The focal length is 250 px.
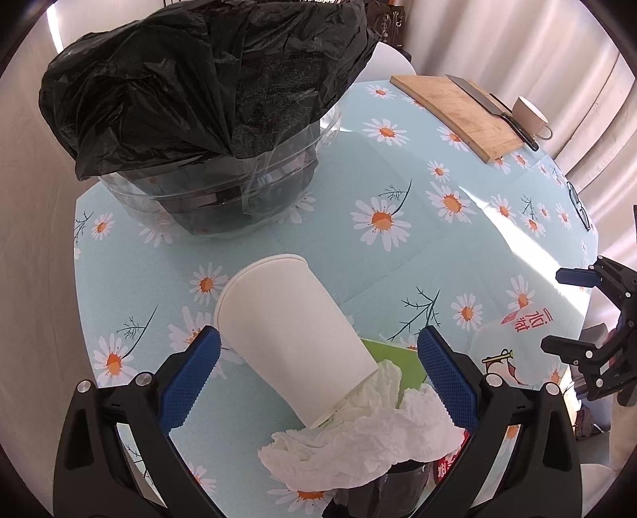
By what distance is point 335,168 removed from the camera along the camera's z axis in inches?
10.40

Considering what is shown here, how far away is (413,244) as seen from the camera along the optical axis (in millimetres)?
234

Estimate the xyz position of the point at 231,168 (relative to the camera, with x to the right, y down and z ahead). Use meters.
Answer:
(-0.047, -0.049, 0.121)

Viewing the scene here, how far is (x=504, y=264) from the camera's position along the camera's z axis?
0.238m

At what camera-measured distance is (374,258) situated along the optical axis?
224mm

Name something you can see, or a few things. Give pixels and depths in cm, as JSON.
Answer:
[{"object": "tipped white paper cup", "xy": [291, 339], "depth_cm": 12.3}, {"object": "black-lined bin", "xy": [207, 116], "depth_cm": 8.0}]

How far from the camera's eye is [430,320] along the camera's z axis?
0.204 metres

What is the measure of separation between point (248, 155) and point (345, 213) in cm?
13.8

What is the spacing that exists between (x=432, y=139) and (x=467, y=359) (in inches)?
13.58

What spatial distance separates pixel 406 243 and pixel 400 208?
1.67 inches

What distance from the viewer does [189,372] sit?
7.7 cm

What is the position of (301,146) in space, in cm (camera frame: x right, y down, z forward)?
(-1.0, -7.2, 14.5)

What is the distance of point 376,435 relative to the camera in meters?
0.100

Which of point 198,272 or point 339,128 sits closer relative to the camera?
point 198,272

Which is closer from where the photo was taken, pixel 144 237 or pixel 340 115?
pixel 144 237

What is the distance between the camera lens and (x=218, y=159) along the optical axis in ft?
0.365

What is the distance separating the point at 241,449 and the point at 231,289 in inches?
5.33
